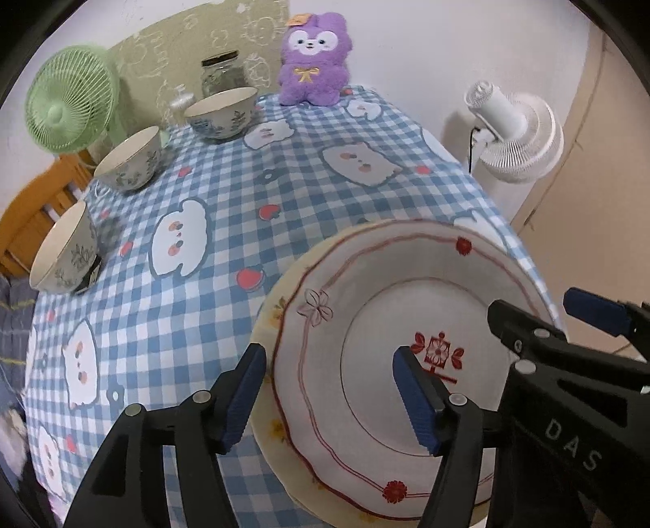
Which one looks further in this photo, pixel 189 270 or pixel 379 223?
pixel 189 270

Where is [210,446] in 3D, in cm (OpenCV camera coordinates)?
(-3.3, 4.6, 5.4)

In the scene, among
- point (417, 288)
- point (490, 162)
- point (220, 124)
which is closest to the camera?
point (417, 288)

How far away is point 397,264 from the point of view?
0.16 m

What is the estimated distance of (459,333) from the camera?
14.4cm

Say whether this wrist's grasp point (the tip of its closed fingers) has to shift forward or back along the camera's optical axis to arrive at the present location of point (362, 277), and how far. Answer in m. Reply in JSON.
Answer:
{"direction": "forward", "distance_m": 0.019}

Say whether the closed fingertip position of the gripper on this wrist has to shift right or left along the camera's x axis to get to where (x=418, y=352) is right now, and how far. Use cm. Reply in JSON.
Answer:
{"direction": "right", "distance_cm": 5.5}

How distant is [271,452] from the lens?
0.334ft

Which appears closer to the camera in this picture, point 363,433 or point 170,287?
point 363,433

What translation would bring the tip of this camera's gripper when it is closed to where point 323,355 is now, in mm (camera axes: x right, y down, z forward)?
(-2, 4, 0)

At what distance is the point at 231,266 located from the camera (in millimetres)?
209

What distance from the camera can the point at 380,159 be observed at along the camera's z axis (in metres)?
0.28

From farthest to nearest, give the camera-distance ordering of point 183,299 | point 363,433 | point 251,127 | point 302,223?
1. point 251,127
2. point 302,223
3. point 183,299
4. point 363,433

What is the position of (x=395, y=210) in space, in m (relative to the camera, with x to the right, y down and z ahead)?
(0.067, -0.073, 0.235)

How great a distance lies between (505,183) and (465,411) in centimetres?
119.5

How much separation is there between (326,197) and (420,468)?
0.24 m

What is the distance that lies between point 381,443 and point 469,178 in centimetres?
31.4

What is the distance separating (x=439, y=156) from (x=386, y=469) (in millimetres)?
355

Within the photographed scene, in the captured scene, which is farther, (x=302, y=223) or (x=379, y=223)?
(x=302, y=223)

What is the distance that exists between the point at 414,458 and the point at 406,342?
0.07m

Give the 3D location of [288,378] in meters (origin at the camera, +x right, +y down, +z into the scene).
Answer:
(-0.019, 0.046, 0.114)

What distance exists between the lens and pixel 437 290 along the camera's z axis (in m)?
0.16

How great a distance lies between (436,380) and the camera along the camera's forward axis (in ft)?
0.28

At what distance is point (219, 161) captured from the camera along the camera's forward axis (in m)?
0.30

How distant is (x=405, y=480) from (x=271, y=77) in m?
0.66

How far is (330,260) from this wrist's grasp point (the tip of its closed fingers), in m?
0.05

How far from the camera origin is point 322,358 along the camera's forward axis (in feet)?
0.43
